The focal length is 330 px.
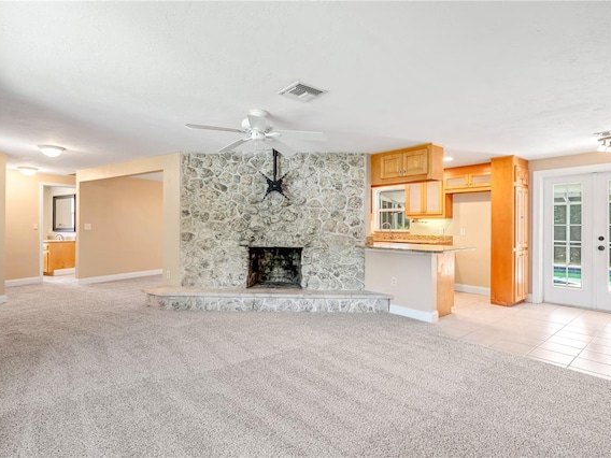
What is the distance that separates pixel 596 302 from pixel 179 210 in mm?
6573

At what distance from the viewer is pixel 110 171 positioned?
21.0ft

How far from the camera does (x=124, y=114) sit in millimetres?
3371

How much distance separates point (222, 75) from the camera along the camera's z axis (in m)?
2.48

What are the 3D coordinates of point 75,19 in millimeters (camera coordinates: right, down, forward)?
(-1259, -1147, 1816)

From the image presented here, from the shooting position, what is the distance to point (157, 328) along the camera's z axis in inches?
160

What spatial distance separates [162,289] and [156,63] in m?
3.70

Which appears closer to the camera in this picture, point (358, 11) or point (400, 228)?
point (358, 11)

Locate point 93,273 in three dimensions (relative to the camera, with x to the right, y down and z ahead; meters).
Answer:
(-4.58, 0.96, 7.13)

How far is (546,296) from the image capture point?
5.52m

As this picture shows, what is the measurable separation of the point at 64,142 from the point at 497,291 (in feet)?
22.3

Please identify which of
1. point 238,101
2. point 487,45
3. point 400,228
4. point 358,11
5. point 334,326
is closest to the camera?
point 358,11

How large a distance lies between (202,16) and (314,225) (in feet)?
11.9

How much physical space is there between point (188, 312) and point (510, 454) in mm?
4087

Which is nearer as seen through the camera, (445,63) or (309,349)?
(445,63)

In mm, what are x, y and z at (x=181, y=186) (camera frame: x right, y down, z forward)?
(-1975, -674, 5267)

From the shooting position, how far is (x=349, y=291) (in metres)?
5.02

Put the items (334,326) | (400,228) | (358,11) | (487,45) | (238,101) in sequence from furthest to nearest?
1. (400,228)
2. (334,326)
3. (238,101)
4. (487,45)
5. (358,11)

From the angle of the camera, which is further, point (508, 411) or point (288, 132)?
point (288, 132)

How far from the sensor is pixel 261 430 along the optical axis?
6.71 ft

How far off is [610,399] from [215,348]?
331 centimetres

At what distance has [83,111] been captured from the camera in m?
3.27

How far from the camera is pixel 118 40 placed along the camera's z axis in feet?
6.60
